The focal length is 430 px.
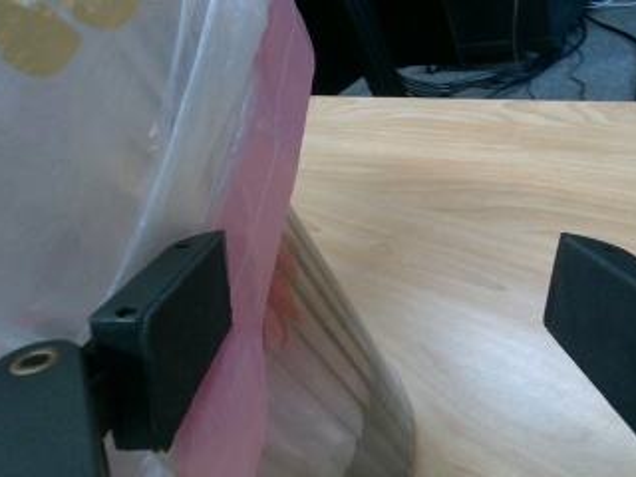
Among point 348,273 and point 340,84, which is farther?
point 340,84

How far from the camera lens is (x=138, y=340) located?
6.3 centimetres

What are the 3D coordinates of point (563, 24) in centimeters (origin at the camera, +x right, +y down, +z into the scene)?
(79.5, -69.2, 133.9)

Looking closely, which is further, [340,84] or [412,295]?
[340,84]

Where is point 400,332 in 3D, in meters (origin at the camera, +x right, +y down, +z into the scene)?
(0.054, 0.061, 0.278)

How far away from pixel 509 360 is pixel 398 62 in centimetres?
146.8

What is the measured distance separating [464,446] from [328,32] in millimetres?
1504

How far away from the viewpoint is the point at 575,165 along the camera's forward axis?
0.978 feet

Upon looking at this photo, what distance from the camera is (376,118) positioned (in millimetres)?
483

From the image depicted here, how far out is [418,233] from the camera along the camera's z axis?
32.9 centimetres

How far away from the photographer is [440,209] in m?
0.34

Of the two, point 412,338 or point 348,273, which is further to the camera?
point 348,273

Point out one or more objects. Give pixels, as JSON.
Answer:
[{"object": "bag", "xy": [74, 150]}]

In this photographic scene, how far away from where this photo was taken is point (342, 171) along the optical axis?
44.0 centimetres

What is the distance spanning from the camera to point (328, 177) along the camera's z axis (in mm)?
445

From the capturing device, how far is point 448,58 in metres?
1.44

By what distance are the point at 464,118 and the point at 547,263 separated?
7.65 inches

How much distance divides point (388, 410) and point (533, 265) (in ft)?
0.43
